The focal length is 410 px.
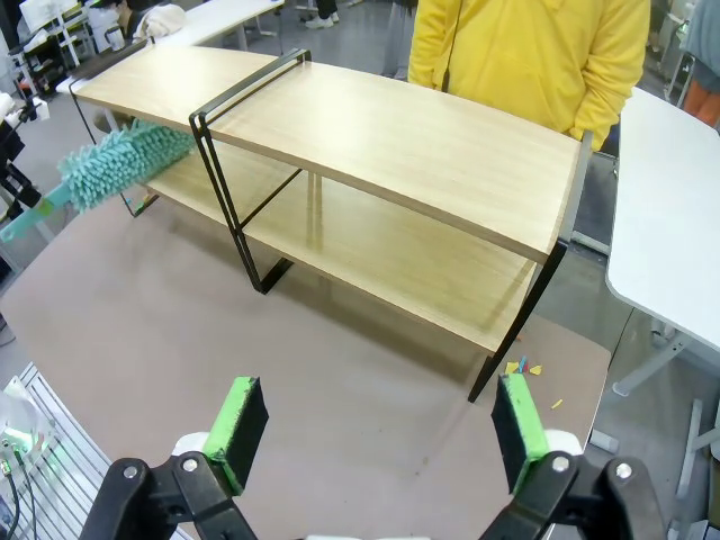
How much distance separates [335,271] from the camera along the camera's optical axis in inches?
20.09

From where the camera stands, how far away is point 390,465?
51.2cm

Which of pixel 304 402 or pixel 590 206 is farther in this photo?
pixel 590 206

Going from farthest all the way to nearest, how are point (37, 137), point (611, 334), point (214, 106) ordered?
point (37, 137) → point (611, 334) → point (214, 106)

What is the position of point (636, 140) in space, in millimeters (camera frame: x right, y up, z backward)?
(857, 433, -986)

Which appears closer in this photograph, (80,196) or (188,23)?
(80,196)

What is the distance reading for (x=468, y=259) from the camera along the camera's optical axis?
51.0 cm

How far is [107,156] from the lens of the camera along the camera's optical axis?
1.793 ft

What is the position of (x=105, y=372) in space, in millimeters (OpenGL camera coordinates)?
(-422, -153, -598)

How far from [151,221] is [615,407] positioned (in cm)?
161.5

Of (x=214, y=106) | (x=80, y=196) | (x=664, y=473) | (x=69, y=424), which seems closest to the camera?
(x=214, y=106)

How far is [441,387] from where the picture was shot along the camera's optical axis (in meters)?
0.571

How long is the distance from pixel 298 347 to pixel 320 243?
195mm

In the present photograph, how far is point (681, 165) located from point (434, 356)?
0.989m

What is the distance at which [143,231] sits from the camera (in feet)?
2.565

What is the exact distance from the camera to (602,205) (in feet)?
5.880

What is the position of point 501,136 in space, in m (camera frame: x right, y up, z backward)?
(0.152, 0.151, -0.389)

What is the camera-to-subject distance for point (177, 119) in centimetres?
44.6

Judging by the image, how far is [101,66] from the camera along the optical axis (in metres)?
0.610

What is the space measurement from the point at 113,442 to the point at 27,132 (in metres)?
4.078

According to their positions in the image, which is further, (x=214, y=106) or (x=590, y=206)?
(x=590, y=206)

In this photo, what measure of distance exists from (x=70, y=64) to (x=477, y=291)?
4736 mm

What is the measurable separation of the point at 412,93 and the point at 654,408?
1524 mm
